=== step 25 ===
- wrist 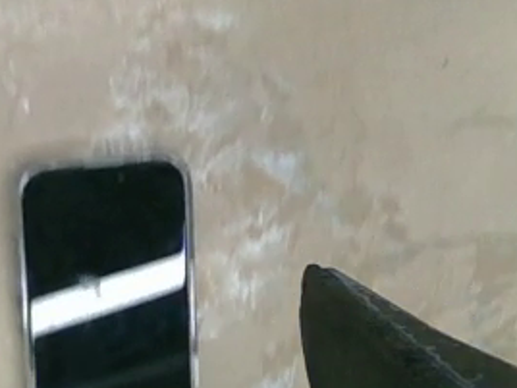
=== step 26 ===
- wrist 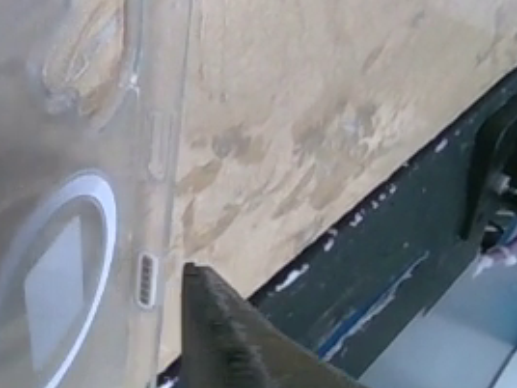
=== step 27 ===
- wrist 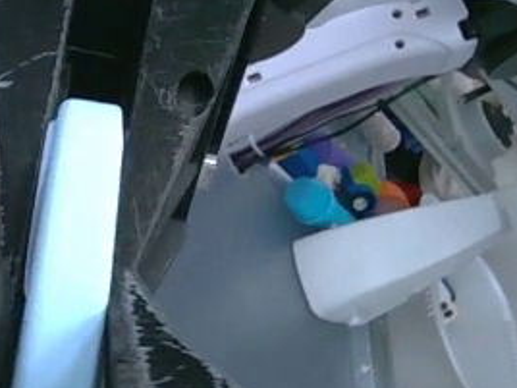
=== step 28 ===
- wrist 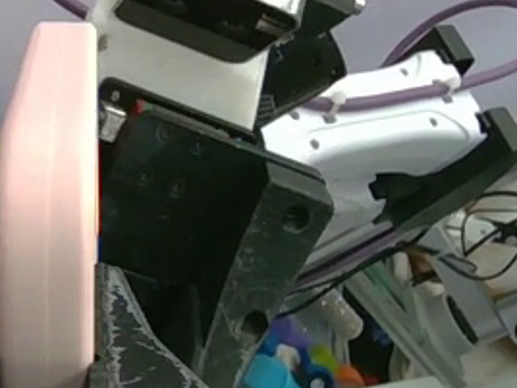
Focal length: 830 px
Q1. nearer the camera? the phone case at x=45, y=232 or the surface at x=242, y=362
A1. The phone case at x=45, y=232.

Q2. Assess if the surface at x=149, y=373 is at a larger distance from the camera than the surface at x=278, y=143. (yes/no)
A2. No.

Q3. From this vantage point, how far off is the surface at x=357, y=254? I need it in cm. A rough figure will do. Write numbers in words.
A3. Eighty-eight centimetres.

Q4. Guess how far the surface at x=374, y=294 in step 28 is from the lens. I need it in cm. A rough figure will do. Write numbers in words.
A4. One hundred forty-six centimetres.

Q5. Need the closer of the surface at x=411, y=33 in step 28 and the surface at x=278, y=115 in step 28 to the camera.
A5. The surface at x=278, y=115 in step 28.

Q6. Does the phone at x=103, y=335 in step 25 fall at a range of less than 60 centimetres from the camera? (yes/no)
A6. Yes.

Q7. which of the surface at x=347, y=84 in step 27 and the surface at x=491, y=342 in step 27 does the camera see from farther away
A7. The surface at x=491, y=342 in step 27.

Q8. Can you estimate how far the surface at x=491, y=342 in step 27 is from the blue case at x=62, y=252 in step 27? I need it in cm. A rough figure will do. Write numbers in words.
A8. One hundred thirty-three centimetres.

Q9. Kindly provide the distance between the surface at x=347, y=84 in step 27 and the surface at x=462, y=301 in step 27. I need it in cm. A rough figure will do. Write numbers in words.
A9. Ninety-seven centimetres.

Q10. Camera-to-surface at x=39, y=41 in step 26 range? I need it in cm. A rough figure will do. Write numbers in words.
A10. Fourteen centimetres.

